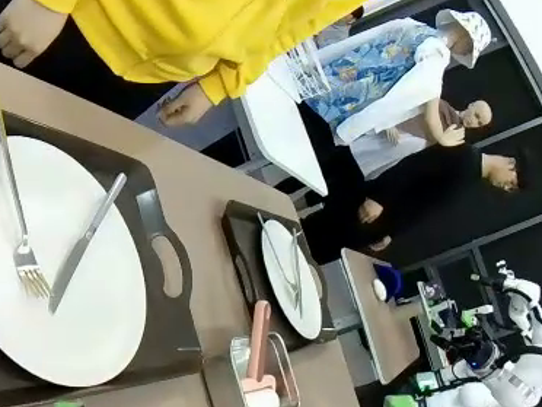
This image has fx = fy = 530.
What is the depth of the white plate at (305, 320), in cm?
107.7
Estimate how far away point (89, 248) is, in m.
0.55
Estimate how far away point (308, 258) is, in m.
1.24
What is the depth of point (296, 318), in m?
1.02
